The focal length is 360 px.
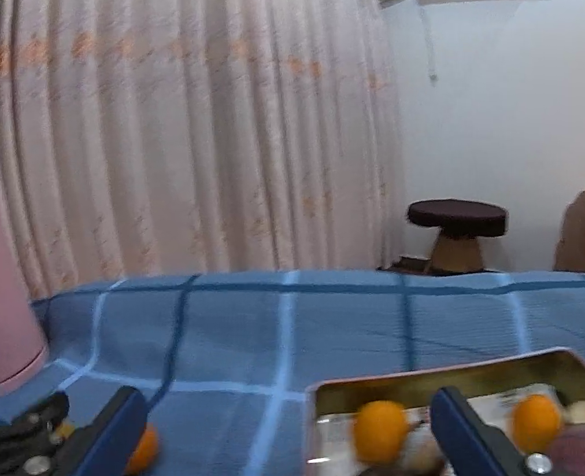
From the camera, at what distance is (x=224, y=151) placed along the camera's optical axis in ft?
4.379

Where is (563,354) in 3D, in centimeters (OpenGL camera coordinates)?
(19.9, -7.6, -19.2)

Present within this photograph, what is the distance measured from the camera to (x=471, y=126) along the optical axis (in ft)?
6.975

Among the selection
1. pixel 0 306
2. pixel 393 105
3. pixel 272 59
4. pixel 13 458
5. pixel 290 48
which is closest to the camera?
pixel 13 458

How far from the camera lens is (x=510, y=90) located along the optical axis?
188.4 centimetres

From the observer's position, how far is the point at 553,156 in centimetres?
182.4

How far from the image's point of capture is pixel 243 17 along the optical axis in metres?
1.254

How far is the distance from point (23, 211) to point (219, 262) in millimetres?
771

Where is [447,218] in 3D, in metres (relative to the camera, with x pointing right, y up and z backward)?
(0.843, 0.125, -1.815)

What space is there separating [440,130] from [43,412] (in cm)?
258.3

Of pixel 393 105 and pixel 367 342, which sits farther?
pixel 393 105

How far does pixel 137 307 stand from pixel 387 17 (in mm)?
2693

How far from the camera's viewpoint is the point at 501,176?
6.873 feet

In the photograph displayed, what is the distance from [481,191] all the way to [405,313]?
7.557ft

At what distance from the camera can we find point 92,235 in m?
0.940

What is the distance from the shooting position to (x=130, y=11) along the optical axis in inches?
36.40

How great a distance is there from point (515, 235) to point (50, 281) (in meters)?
2.586

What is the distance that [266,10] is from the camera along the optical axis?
133.0 centimetres

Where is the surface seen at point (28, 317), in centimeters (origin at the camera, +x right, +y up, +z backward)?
(-29.5, -7.6, -30.7)

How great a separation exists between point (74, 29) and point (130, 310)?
0.990 meters

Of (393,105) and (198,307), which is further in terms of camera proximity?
(393,105)

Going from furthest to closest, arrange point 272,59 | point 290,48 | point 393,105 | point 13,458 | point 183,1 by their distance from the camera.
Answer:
point 393,105 > point 290,48 > point 272,59 > point 183,1 > point 13,458

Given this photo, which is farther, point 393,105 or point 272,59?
point 393,105
